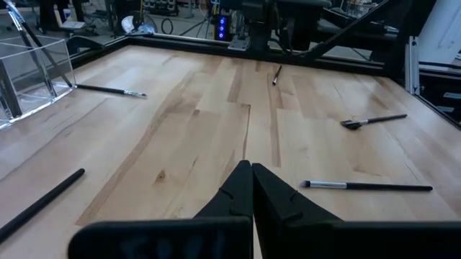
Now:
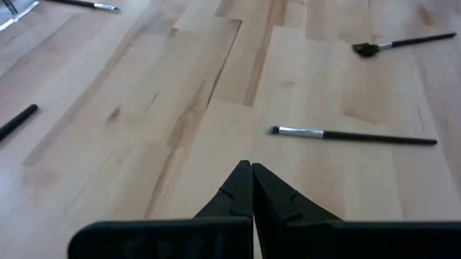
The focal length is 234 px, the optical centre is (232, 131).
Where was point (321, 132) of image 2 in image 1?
[344, 183]
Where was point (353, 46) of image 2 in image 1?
[341, 122]
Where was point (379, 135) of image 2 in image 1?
[387, 185]
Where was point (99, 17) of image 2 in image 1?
[128, 101]
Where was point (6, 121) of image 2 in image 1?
[53, 185]
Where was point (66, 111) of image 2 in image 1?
[113, 175]
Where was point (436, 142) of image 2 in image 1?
[432, 188]
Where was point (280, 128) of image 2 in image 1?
[311, 182]
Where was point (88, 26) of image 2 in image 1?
[120, 107]
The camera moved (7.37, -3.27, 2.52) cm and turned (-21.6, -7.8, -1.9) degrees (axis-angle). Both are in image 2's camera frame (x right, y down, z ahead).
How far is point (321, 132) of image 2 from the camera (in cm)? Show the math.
In image 1: (344, 183)
Lens distortion: small
With the camera's turn undone = (344, 183) rotated by (21.6, 7.8, 1.9) degrees = (384, 99)
Disparity in x = 384 - 321 = 63 px
Pixels from centre = 384 - 232 = 152 px
Depth = (focal length * move right - pixels from centre * move ahead) / disparity = (234 * 7.37 - 152 * 2.52) / 63 = (1724.58 - 383.04) / 63 = 1341.54 / 63 = 21.3 cm
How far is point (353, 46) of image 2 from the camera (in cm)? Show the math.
In image 1: (341, 122)
Lens distortion: small
With the camera's turn undone = (341, 122) rotated by (21.6, 7.8, 1.9) degrees = (398, 28)
Disparity in x = 398 - 353 = 45 px
Pixels from centre = 398 - 232 = 166 px
Depth = (focal length * move right - pixels from centre * move ahead) / disparity = (234 * 7.37 - 166 * 2.52) / 45 = (1724.58 - 418.32) / 45 = 1306.26 / 45 = 29.0 cm
